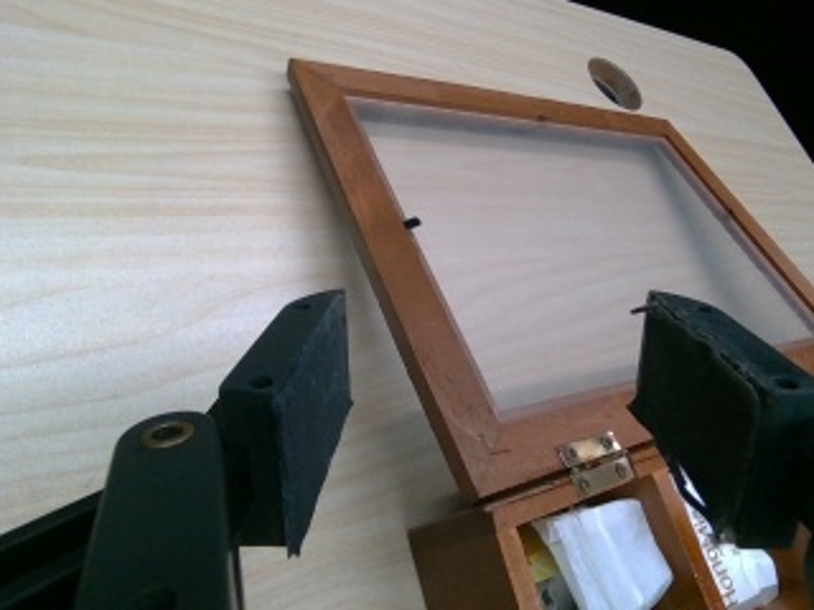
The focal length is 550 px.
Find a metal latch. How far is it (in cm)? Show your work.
Position in the image: (593, 456)
Edges: (586, 438), (608, 490)
Size in pixels = √((608 - 586)² + (490 - 438)²) = 56 px
Physical size ≈ 1.6 cm
Depth = focal length × physical size / size in pixels = 550 × 1.6 / 56 = 15.7 cm
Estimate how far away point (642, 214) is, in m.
0.334
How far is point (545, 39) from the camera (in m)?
0.378
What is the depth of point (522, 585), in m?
0.135
